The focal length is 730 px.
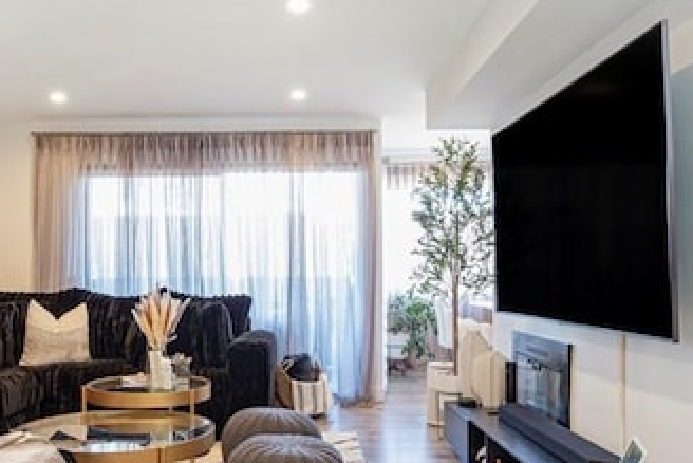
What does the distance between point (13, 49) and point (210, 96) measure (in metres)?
1.66

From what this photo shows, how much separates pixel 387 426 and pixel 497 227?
177 cm

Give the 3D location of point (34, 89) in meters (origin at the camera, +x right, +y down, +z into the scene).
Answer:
(-2.27, -1.04, 5.06)

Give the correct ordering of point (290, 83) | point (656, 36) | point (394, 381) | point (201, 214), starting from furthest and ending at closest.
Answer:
point (394, 381)
point (201, 214)
point (290, 83)
point (656, 36)

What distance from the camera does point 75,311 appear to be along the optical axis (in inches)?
194

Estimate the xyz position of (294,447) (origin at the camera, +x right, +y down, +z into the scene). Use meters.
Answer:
(-0.24, 0.94, 3.21)

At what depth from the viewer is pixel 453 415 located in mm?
4508

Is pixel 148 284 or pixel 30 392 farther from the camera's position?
pixel 148 284

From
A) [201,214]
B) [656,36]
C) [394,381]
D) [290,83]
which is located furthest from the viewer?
[394,381]

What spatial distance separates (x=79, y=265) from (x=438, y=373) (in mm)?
3051

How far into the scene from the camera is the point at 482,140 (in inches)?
313

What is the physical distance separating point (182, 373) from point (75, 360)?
109cm

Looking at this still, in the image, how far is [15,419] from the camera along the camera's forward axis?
13.0 ft

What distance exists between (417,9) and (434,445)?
8.74 feet

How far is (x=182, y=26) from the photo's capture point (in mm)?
3867

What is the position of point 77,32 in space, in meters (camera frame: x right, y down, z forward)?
(-1.49, -1.10, 3.87)

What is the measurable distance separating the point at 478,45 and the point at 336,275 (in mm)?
2842

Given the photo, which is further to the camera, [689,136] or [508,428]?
[508,428]

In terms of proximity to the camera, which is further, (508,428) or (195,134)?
(195,134)

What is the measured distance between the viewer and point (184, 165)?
6177 millimetres

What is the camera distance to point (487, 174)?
6.46m

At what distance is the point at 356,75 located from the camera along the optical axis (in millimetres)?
5045

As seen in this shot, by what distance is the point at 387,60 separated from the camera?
4.72 metres
